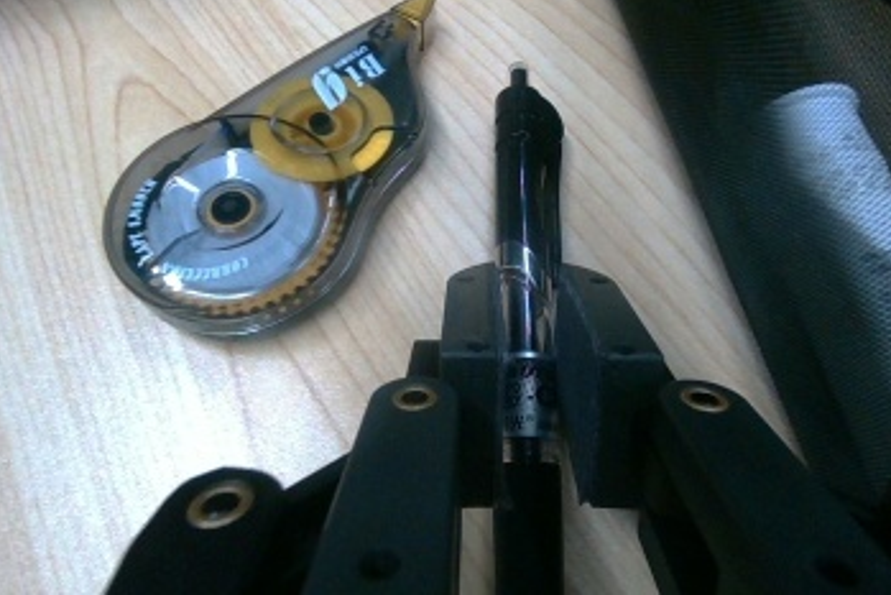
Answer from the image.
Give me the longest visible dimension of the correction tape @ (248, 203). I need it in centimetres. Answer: close to 7.0cm
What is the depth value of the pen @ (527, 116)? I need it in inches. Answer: Roughly 4.5in from the viewpoint.
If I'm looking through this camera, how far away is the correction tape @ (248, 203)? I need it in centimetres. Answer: 11.1cm, roughly.
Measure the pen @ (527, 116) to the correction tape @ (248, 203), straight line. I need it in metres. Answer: Best guess: 0.059m.
